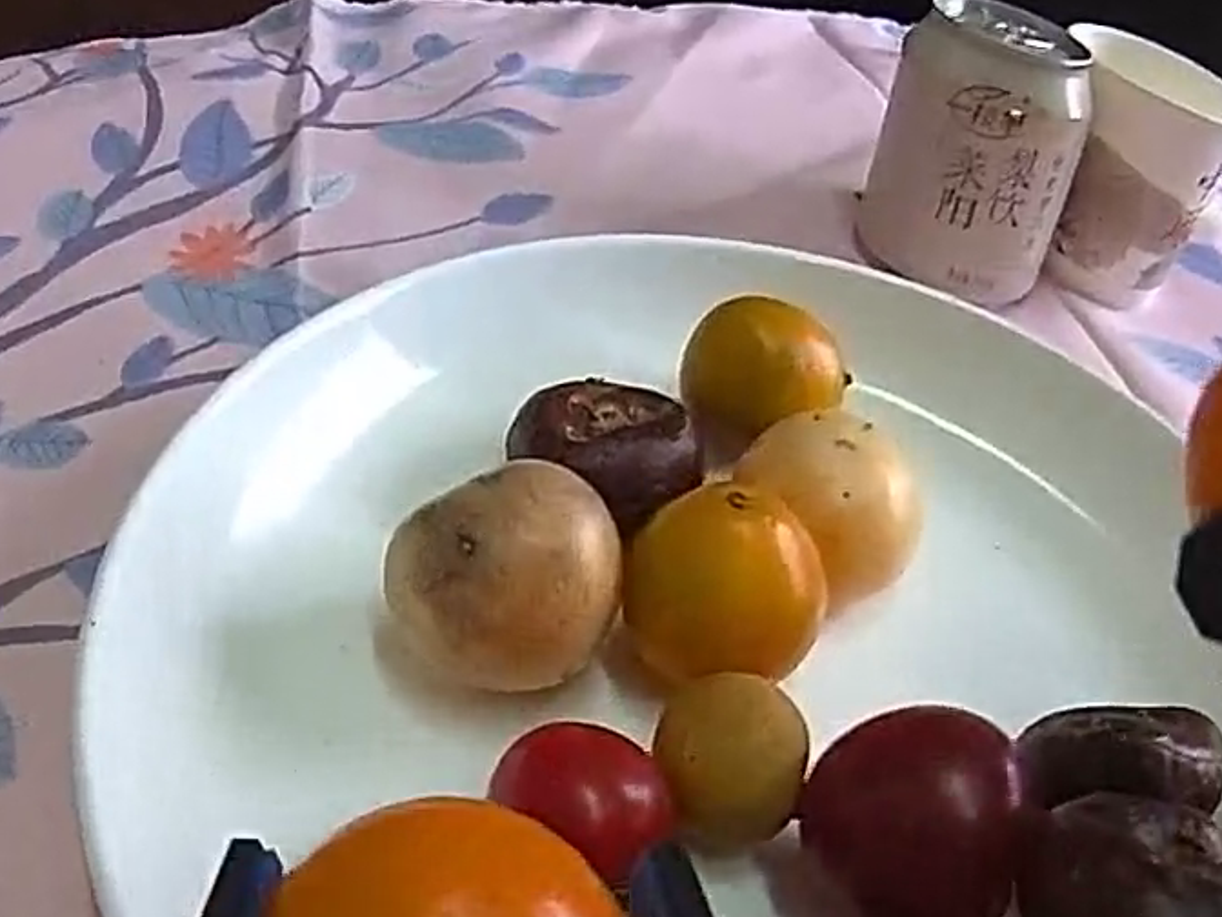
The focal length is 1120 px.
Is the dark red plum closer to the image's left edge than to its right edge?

no

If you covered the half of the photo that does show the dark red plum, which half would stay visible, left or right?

left

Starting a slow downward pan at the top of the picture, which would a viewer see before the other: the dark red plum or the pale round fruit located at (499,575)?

the pale round fruit

